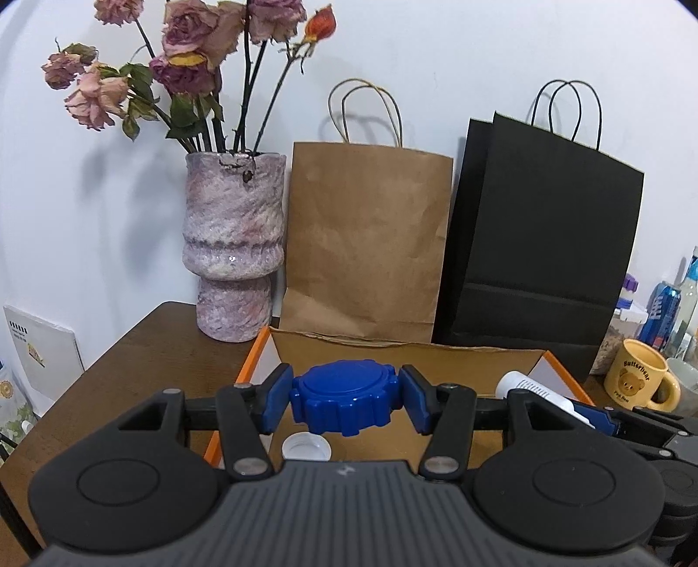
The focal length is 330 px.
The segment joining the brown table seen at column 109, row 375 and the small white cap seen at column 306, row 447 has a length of 26 centimeters.
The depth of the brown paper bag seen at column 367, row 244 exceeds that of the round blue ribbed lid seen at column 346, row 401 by 28 centimeters.
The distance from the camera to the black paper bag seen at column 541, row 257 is 35 centimeters.
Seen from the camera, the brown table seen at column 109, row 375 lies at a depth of 30 centimeters.
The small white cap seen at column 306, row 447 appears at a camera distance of 25 centimeters.
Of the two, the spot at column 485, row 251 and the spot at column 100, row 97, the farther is the spot at column 485, row 251.
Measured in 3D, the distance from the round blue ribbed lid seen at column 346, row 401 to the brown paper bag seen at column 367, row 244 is 30 centimeters.
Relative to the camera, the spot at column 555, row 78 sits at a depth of 35 centimeters.
